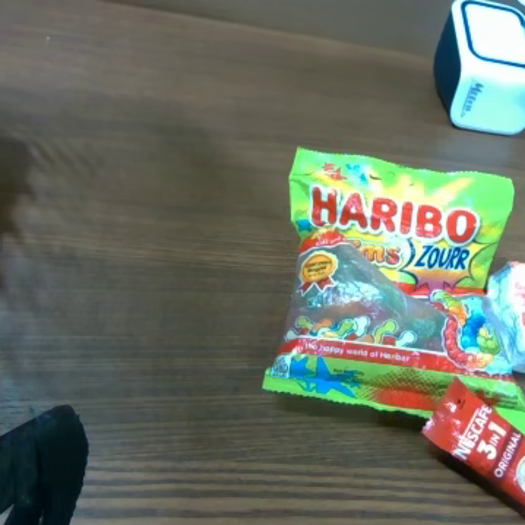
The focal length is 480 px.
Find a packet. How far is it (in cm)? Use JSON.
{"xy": [423, 218], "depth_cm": 29.2}
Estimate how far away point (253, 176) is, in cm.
36.1
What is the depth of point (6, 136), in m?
0.334
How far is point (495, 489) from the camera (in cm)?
23.3
